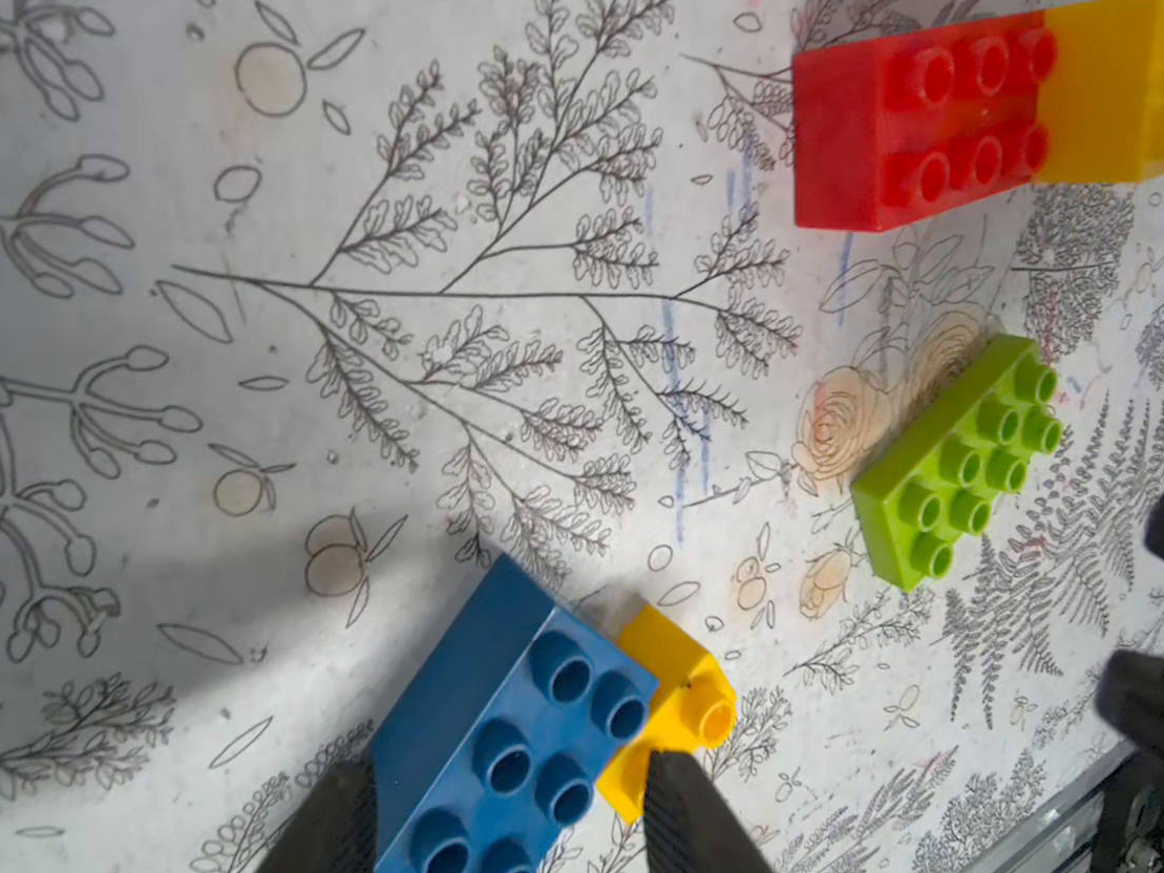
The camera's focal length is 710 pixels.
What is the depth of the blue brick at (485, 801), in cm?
12.3
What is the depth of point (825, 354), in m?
0.16
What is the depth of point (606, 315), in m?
0.13
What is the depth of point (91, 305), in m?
0.09
